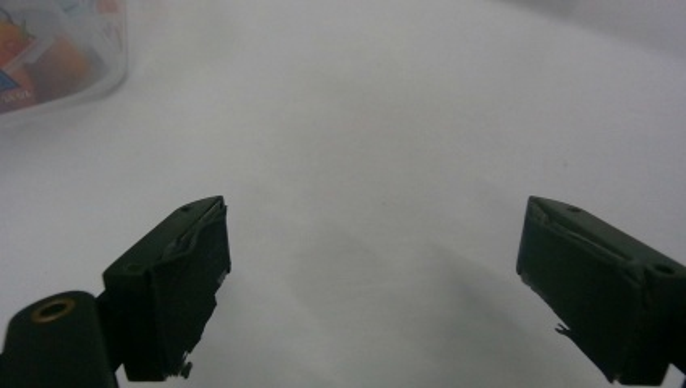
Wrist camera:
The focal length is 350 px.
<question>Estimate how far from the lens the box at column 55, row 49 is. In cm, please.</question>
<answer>about 14.3 cm</answer>
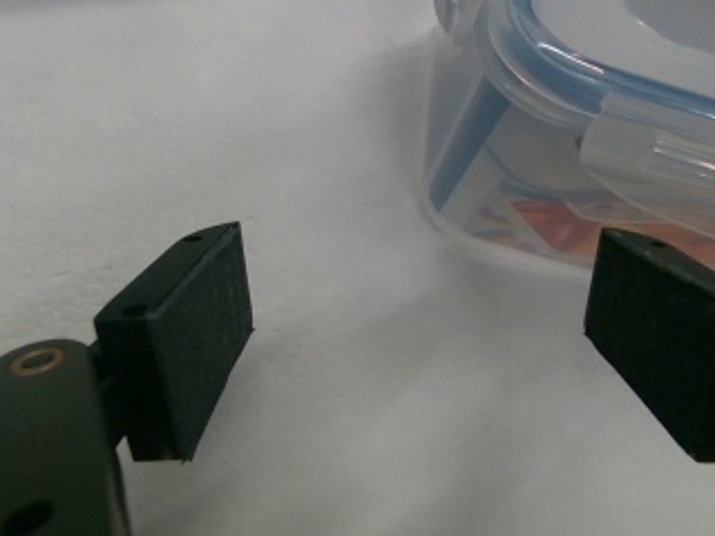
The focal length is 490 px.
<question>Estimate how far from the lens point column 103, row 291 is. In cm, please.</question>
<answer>about 11.7 cm</answer>
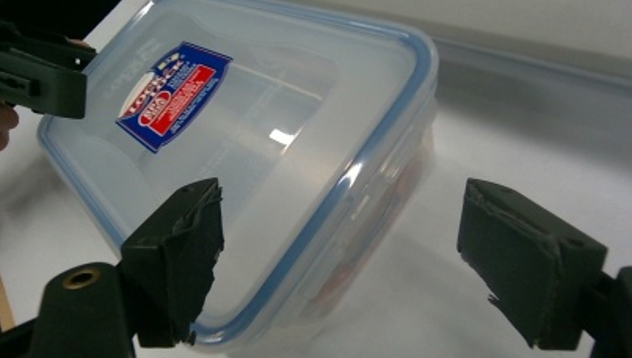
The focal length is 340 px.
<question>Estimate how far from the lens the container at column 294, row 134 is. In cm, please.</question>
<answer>about 11.6 cm</answer>
